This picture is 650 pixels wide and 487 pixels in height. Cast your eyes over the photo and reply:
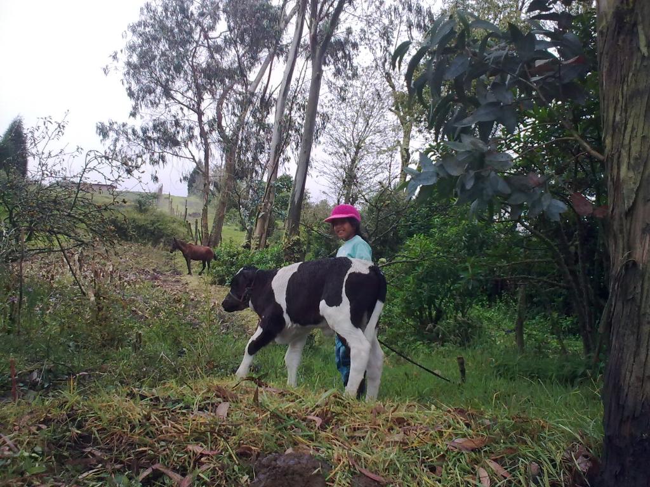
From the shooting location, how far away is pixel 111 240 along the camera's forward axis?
24.9ft

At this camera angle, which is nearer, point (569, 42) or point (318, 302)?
point (569, 42)

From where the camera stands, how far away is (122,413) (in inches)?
149

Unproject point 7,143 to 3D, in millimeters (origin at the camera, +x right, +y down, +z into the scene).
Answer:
(-6090, -1916, 10922)

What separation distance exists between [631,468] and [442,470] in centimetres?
100

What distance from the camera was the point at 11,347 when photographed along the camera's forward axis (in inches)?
227

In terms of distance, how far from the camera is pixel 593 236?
5.92m

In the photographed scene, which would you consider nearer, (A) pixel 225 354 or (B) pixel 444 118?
(B) pixel 444 118

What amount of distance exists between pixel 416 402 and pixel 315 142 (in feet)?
71.7

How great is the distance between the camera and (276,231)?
88.0 feet

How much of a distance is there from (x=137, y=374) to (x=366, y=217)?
702 cm

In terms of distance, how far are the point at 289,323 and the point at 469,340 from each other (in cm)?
430

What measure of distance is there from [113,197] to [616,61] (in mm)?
6310

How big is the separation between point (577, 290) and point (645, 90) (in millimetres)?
2960

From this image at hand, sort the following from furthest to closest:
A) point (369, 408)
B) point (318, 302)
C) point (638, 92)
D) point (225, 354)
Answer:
point (225, 354)
point (318, 302)
point (369, 408)
point (638, 92)

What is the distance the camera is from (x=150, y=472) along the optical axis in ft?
10.7

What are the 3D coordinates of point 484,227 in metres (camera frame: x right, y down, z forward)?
(1.98, -0.19, 7.07)

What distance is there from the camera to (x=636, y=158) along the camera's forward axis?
3.19m

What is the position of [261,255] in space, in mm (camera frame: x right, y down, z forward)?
(-1841, 361, 16609)

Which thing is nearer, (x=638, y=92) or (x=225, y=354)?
(x=638, y=92)

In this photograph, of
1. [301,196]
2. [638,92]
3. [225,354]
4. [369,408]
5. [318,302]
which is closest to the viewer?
[638,92]

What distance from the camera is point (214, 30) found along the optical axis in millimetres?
27453

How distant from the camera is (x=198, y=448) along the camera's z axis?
3.42 meters
